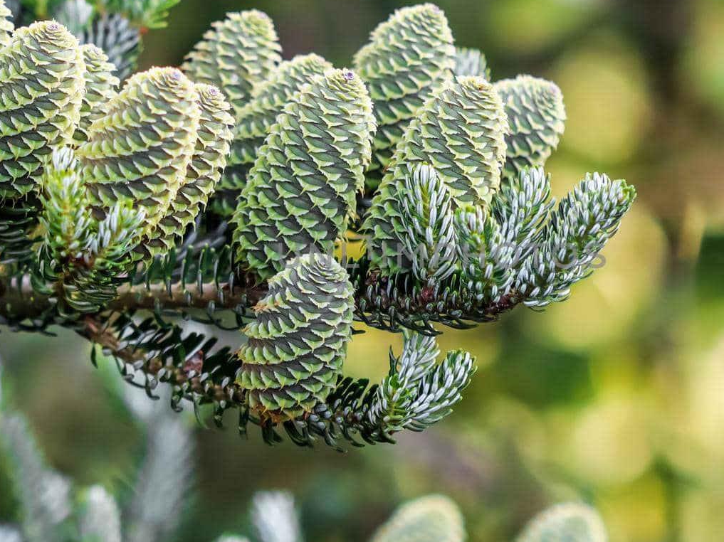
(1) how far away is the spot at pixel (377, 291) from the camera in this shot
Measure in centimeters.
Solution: Roughly 46.1 cm.
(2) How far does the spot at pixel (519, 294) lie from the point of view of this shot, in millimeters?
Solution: Roughly 454 mm.
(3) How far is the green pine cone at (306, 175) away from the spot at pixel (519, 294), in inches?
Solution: Roughly 2.4 in.
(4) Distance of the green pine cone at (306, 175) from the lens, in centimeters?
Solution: Roughly 45.7 cm.
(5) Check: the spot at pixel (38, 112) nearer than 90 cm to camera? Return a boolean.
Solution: True
